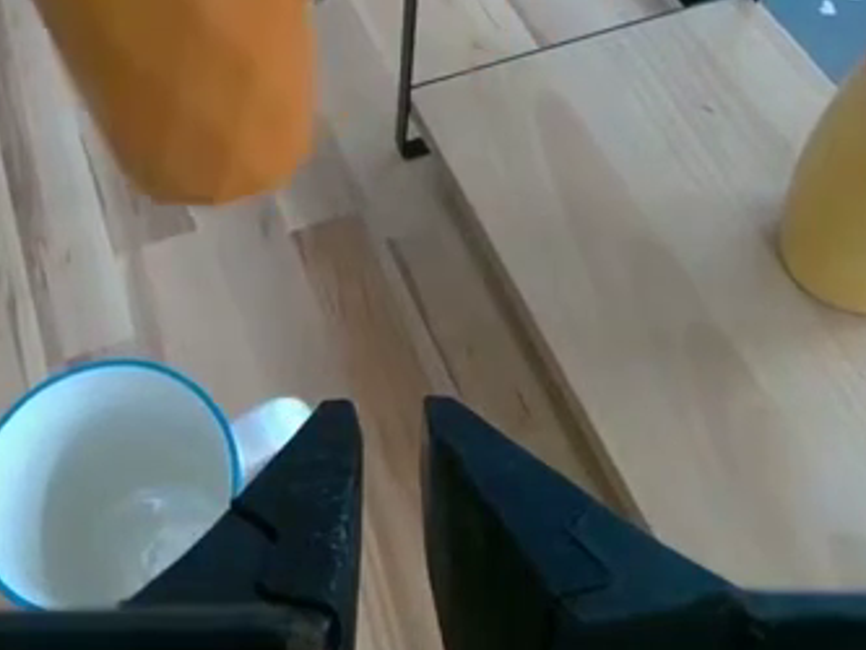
With the gripper not moving, is it right or left that the handle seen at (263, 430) must go in the image to align with it?
right

moving the gripper 4 inches forward: do the fingertips end up past the handle?
no

